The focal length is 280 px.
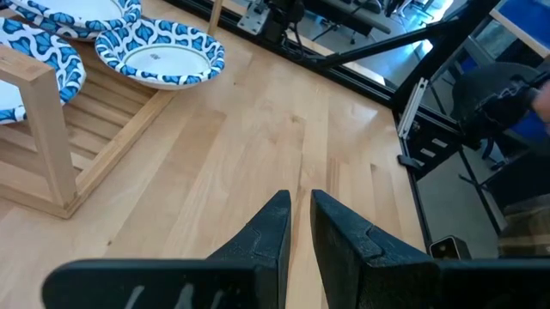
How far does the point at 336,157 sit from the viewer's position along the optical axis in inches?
19.67

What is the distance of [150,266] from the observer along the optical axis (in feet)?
0.114

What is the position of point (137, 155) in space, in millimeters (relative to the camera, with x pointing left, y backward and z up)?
(173, -342, 2)

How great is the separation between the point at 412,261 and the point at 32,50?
0.461m

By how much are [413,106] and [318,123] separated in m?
0.271

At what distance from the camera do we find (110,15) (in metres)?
0.444

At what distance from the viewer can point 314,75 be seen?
26.23 inches

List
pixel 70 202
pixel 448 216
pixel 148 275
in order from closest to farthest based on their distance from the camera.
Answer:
1. pixel 148 275
2. pixel 70 202
3. pixel 448 216

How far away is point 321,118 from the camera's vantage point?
22.05 inches

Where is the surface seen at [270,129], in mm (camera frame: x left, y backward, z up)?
(12, -477, 49)

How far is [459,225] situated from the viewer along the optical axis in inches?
75.68

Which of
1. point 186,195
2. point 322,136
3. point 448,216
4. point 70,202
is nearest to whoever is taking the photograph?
point 70,202

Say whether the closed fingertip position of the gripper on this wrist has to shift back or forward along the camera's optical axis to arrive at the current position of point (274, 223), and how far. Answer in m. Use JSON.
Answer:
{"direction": "back", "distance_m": 0.034}

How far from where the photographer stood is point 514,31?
2.247 metres

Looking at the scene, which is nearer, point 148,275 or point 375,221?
point 148,275

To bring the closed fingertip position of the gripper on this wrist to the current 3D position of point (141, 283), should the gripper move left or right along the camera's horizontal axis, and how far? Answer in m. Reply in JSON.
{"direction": "left", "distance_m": 0.027}

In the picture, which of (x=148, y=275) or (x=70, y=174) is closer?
(x=148, y=275)

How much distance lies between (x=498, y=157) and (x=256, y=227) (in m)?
3.481

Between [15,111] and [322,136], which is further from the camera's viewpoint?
[322,136]

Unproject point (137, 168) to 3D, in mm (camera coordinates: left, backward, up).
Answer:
(167, -331, -13)

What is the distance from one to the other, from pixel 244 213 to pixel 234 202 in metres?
0.019

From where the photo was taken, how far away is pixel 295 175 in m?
0.429

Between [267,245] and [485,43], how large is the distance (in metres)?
3.429

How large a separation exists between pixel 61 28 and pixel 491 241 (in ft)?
8.282

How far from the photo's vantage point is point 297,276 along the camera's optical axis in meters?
0.323

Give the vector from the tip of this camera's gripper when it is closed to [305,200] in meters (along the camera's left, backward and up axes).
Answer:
(-0.031, -0.295, -0.043)

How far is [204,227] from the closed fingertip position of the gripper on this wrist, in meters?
0.235
